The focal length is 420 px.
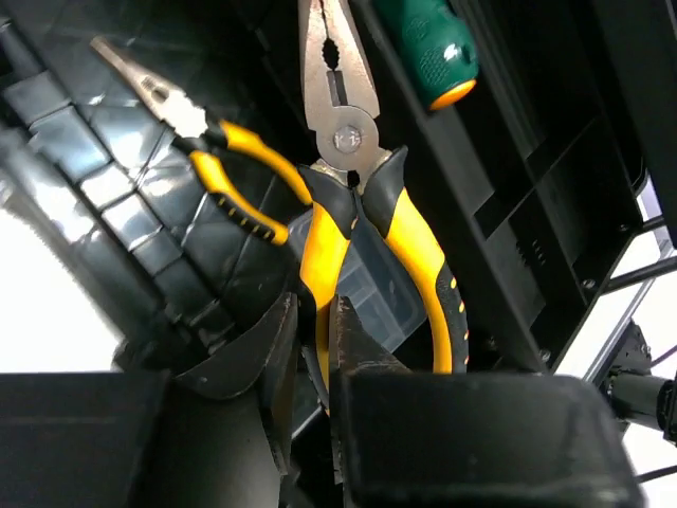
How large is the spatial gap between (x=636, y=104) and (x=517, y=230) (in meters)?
0.086

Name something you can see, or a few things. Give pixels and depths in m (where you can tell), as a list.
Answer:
- needle-nose pliers (214,161)
- blunt-nosed pliers (354,212): 0.134 m

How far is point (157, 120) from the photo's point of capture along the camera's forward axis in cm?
26.4

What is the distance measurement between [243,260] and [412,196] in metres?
0.138

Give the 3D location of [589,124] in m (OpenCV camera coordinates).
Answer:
(0.162, -0.084, 0.257)

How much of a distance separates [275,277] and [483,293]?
14.9cm

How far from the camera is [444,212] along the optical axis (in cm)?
19.8

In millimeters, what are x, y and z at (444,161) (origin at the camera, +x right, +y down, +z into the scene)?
(51, -43, 185)

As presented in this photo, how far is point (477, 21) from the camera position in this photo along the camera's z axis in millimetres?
233

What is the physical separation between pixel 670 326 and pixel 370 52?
688 millimetres

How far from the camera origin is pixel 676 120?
0.207 metres

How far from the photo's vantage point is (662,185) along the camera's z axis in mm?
231

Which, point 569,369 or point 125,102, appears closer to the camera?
point 125,102

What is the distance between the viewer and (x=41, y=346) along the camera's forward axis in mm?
235

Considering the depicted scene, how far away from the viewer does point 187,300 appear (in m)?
0.274

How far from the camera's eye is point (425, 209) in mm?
204

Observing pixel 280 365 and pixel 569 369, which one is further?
pixel 569 369

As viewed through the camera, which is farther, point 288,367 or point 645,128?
point 645,128
